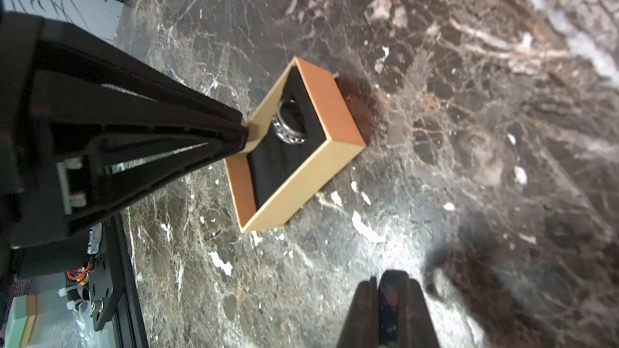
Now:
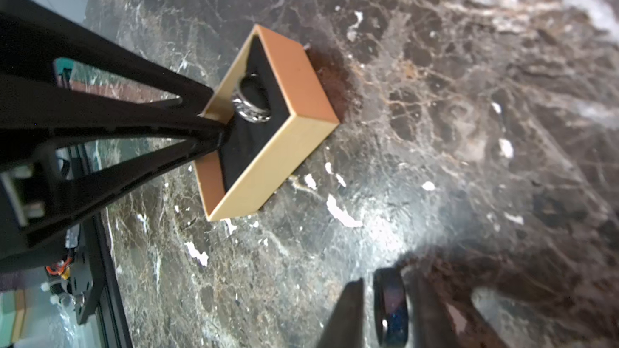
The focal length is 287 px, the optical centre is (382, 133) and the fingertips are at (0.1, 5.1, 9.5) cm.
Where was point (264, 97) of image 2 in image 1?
[300, 121]
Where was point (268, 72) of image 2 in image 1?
[305, 99]
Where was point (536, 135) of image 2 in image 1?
[548, 165]
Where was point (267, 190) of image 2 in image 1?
[295, 205]
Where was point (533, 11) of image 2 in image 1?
[544, 57]
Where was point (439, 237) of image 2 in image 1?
[459, 254]
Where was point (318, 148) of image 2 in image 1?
[345, 167]
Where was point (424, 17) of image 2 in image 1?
[446, 56]
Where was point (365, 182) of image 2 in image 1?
[389, 200]
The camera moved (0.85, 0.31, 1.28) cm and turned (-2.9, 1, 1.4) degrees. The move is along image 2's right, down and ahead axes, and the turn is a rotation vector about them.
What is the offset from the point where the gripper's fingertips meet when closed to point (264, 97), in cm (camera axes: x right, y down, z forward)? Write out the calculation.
Same point in image 1: (300, 121)
Lens distortion: small
Corrected for the turn = (300, 121) rotated by (2.9, -1, -1.4) degrees = (294, 108)
Shift in x = 294 - 264 = 30 px
Pixels from centre = 294 - 382 = -88 px
Depth = (focal length * move right - pixels from centre * move ahead) / shift = (287 * 0.85 - (-88) * 1.28) / 30 = (243.95 - (-112.64)) / 30 = 356.59 / 30 = 11.9 cm
Right of the camera = (x - centre x) * depth / focal length = (264 - 382) * 11.9 / 287 = -4.9 cm
Down from the camera = (y - centre y) * depth / focal length = (97 - 133) * 11.9 / 287 = -1.5 cm
Offset = (right, down, depth) - fingertips = (-4.9, -1.5, 11.9) - (0.1, 5.1, 9.5) = (-5.0, -6.6, 2.4) cm
Between the fingers? no
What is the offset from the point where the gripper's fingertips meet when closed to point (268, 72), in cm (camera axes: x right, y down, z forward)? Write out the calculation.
Same point in image 1: (305, 99)
Lens distortion: small
Corrected for the turn = (305, 99) rotated by (2.9, -1, -1.4) degrees = (298, 86)
Shift in x = 298 - 268 = 30 px
Pixels from centre = 298 - 382 = -84 px
Depth = (focal length * move right - pixels from centre * move ahead) / shift = (287 * 0.85 - (-84) * 1.28) / 30 = (243.95 - (-107.52)) / 30 = 351.47 / 30 = 11.7 cm
Right of the camera ~ -4.7 cm
Down from the camera ~ -2.3 cm
Offset = (right, down, depth) - fingertips = (-4.7, -2.3, 11.7) - (0.1, 5.1, 9.5) = (-4.8, -7.4, 2.2) cm
Between the fingers? no
